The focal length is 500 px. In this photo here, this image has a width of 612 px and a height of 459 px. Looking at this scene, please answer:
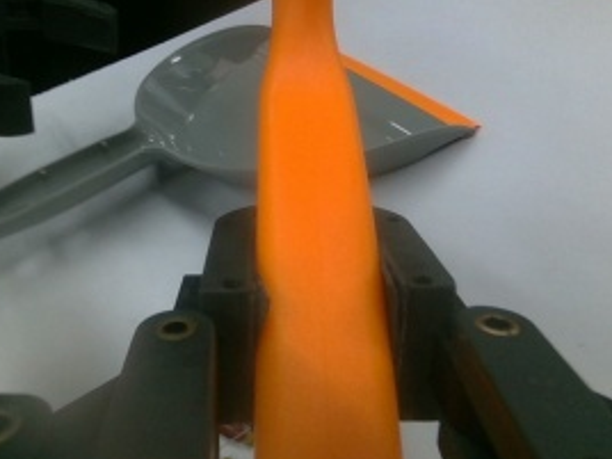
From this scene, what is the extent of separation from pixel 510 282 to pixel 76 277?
0.197 m

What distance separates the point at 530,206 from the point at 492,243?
1.11 inches

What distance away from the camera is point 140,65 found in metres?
0.392

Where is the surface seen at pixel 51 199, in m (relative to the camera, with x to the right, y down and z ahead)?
(-0.120, -0.014, 0.224)

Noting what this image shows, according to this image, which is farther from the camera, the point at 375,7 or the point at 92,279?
the point at 375,7

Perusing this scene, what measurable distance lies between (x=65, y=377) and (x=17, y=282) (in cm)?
7.1

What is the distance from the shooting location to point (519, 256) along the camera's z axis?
21.1cm

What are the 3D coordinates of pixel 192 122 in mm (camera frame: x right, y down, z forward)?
(-72, -68, 308)

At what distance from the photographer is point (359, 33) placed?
14.31 inches

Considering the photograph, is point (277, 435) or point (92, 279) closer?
point (277, 435)

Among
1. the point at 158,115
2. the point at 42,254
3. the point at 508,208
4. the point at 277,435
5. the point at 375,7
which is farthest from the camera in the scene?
the point at 375,7

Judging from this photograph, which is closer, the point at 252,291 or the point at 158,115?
the point at 252,291

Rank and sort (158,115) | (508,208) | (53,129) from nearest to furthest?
1. (508,208)
2. (158,115)
3. (53,129)

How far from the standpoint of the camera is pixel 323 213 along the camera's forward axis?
7.8 centimetres

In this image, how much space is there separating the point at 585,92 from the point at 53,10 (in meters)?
0.281

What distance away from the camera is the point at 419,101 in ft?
0.951

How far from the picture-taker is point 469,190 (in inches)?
9.46

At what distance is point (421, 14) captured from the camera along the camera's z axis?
1.205 ft

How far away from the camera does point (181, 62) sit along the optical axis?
32.5 centimetres

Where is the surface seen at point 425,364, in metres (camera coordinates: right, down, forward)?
(0.018, 0.020, 0.077)

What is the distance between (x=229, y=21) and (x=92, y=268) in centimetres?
27.2

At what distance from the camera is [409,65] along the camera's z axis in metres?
0.324
